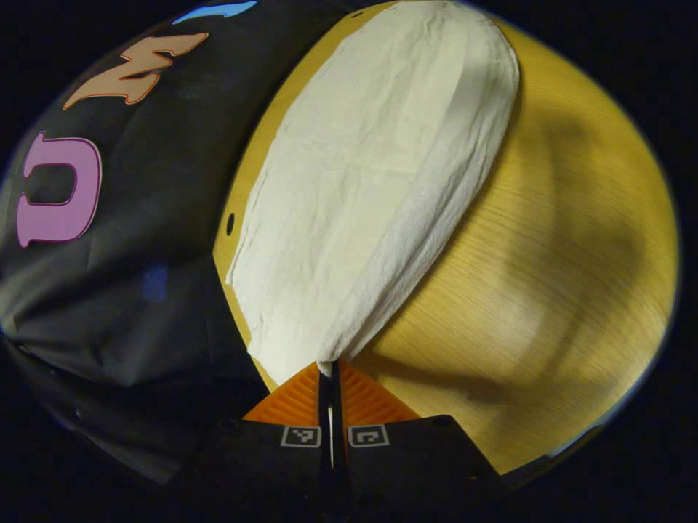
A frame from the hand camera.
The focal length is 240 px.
lens-to-white trousers at <369, 181> distance (mm) ... 166
closer: the surface at <396, 127> or the surface at <168, 328> ... surface at <396, 127>
the surface at <244, 351> → the black wall cloth at <158, 240> length (mm) ... 460
